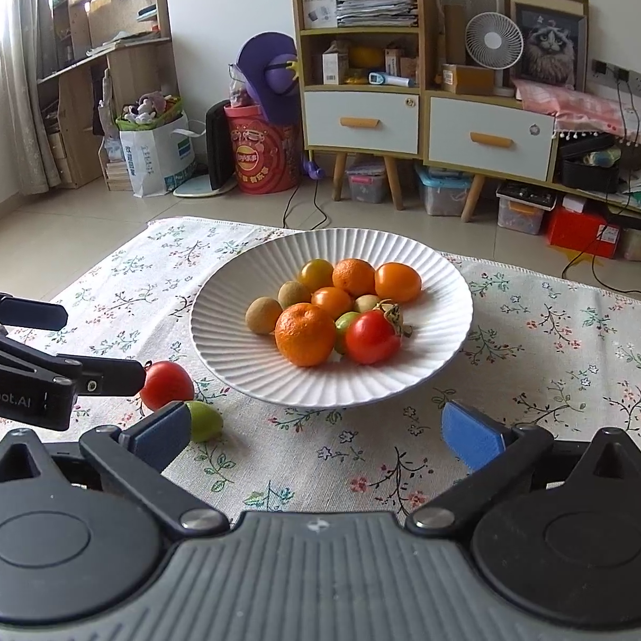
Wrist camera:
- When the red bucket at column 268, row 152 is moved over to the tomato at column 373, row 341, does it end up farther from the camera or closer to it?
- closer
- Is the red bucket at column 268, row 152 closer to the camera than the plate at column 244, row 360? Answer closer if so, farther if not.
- farther
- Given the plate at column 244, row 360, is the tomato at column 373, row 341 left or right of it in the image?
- right
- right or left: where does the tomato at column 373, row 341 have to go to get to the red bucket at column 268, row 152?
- left
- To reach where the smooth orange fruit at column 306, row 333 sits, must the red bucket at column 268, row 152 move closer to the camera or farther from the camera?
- closer
